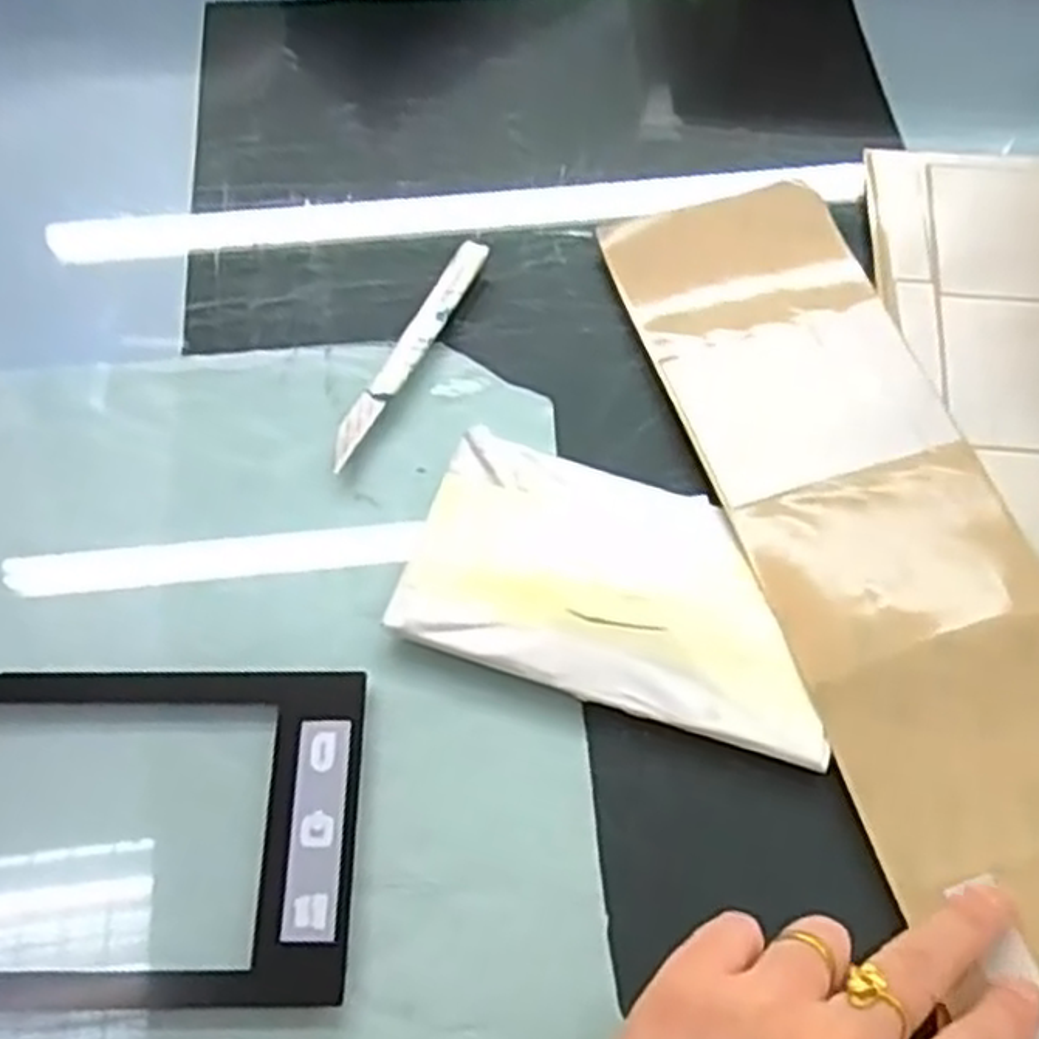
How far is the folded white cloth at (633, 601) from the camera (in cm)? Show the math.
Opposite edges: (385, 609), (830, 753)
Real span ≈ 15.7 cm
Span in pixels = sqrt((830 - 385)^2 + (753 - 609)^2) = 468 px
Focal length ≈ 1050 px
Depth = focal length * real span / span in pixels = 1050 * 15.7 / 468 = 35.2 cm
